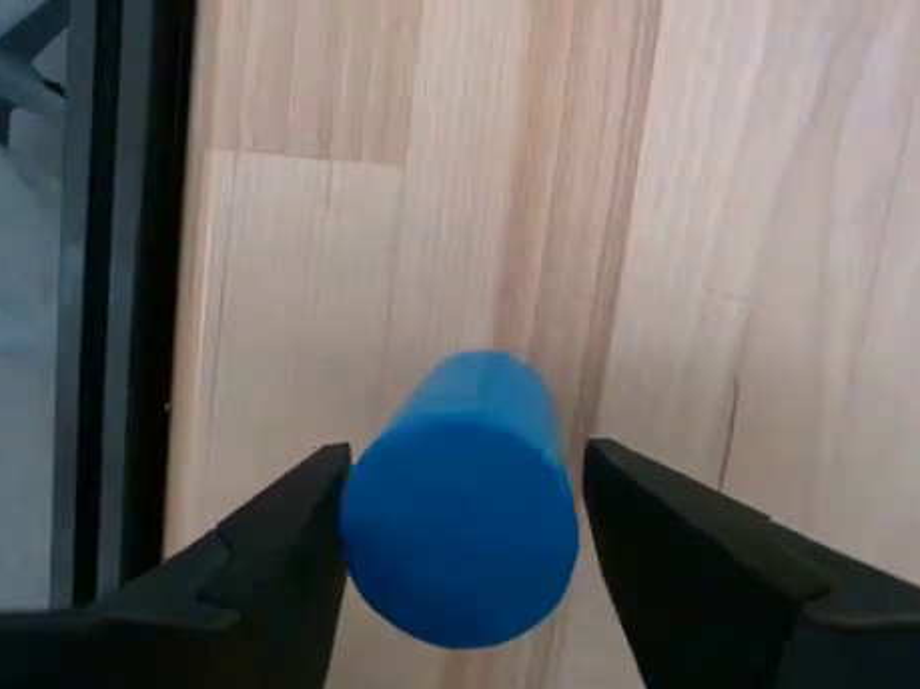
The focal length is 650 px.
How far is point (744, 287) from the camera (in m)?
0.124
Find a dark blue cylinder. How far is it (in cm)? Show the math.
Position in the image: (462, 499)
Opposite edges: (340, 525), (570, 481)
Apparent size = sqrt((570 - 340)**2 + (525 - 481)**2) = 234 px
True size ~ 3.0 cm
Depth = focal length * true size / apparent size = 650 * 3.0 / 234 = 8.3 cm
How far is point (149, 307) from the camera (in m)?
0.146
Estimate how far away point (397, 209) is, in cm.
13.4
